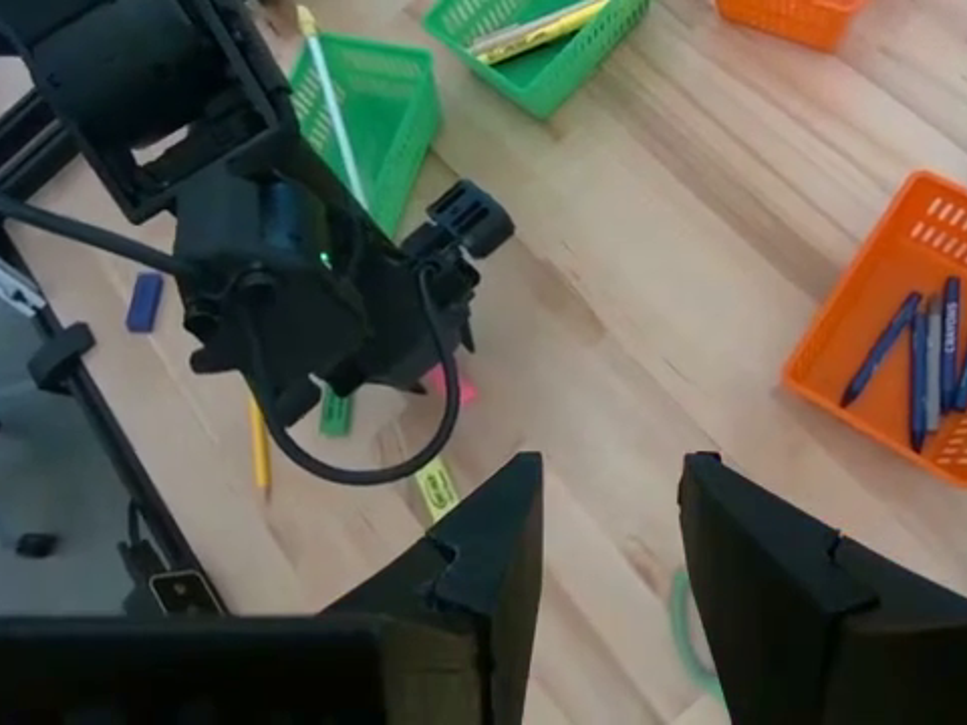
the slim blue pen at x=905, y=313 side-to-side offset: 20.7 centimetres to the right
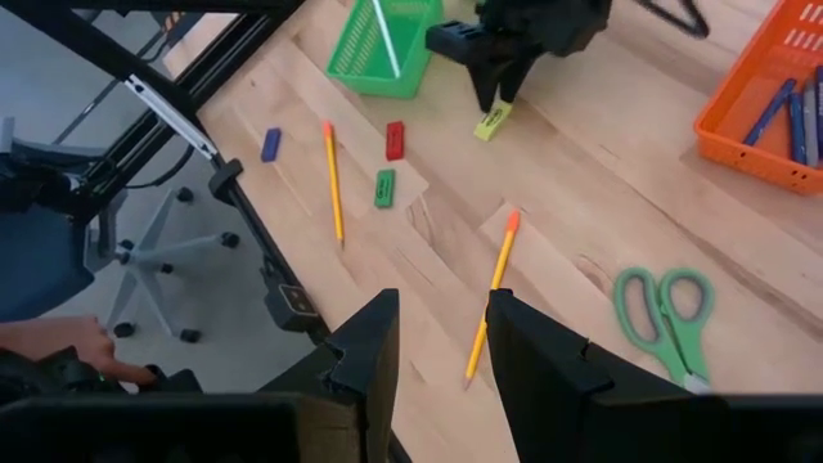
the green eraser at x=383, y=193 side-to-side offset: 4.1 centimetres to the left
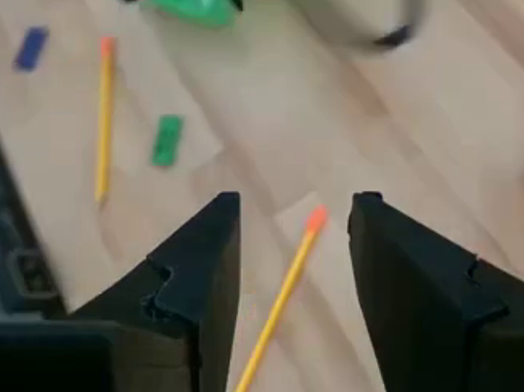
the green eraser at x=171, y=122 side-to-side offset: 8.8 centimetres to the left
